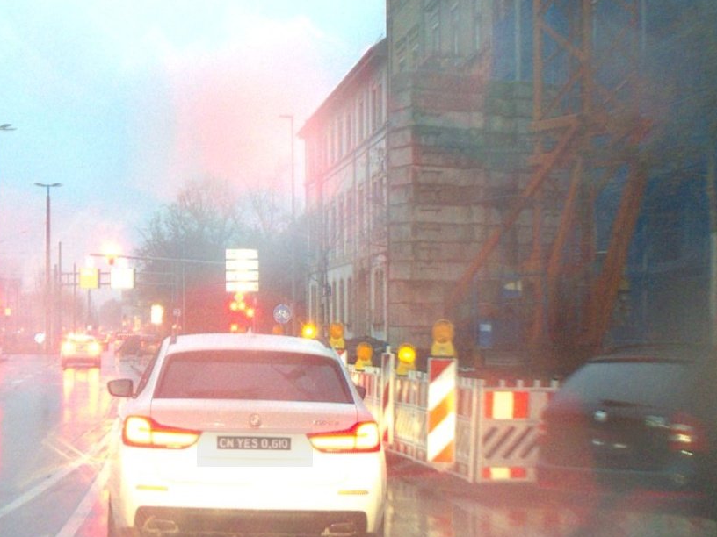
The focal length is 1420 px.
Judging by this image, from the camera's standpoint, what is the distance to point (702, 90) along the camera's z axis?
16.5 metres

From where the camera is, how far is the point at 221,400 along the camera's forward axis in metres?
8.24

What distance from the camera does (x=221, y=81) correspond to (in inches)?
2993

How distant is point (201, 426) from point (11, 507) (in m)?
1.18

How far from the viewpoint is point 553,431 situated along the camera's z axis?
38.2 feet

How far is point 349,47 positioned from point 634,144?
7.07m

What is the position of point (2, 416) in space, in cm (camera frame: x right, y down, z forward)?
(-202, 80, 789)

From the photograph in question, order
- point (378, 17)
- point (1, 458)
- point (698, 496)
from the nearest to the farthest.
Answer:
point (1, 458), point (698, 496), point (378, 17)

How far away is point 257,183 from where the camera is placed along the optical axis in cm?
7657

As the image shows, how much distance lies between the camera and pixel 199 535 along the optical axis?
317 inches

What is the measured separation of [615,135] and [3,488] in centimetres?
1412

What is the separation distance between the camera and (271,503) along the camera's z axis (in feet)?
26.8

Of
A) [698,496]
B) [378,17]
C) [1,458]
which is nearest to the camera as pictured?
[1,458]

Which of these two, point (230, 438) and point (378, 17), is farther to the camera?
point (378, 17)

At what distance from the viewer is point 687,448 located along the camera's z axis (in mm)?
10749

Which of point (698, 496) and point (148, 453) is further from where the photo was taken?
point (698, 496)

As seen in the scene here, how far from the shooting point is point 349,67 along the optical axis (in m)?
14.5

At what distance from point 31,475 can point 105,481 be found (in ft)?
1.41

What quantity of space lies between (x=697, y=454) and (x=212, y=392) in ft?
13.9

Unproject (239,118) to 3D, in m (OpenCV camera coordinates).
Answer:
(-6.42, -7.68, 76.24)

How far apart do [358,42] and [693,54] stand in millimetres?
4157

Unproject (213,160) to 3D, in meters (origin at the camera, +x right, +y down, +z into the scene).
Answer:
(-7.85, -5.56, 76.28)

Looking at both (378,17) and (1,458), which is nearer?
(1,458)
